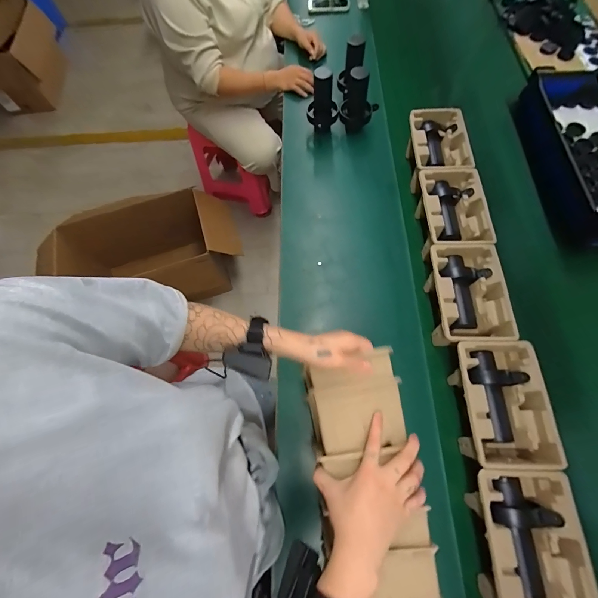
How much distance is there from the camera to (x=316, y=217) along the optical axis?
33.62 inches

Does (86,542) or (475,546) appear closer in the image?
(86,542)

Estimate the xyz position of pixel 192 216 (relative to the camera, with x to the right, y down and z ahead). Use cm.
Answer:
(-50.2, -38.7, 139.8)

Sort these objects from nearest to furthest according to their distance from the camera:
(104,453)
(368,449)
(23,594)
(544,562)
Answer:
(23,594), (104,453), (368,449), (544,562)

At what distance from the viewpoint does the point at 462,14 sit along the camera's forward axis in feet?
4.419

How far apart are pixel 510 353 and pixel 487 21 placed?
1.522 metres

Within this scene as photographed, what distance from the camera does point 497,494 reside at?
49.9cm

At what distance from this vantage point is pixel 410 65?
5.089 ft

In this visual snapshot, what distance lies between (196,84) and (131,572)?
125.5 centimetres

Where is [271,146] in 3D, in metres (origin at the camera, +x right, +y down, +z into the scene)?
(-0.107, -0.604, 1.173)

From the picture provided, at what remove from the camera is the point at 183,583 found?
20.7 cm

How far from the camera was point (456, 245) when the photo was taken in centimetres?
67.5

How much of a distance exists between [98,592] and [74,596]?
1.5 cm

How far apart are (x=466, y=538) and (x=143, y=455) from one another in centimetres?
67.7

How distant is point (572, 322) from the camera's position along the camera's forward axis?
44.58 inches

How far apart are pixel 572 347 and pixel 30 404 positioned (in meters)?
1.520

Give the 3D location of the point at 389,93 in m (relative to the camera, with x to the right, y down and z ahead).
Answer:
(0.503, -1.138, 1.644)

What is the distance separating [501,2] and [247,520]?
1829 mm

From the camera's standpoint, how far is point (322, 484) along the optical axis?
0.399 m

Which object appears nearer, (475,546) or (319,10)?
(475,546)

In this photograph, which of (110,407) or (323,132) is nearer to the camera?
(110,407)

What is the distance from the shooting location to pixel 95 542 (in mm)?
169

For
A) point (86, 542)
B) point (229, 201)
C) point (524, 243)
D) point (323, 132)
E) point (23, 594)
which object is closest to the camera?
point (23, 594)
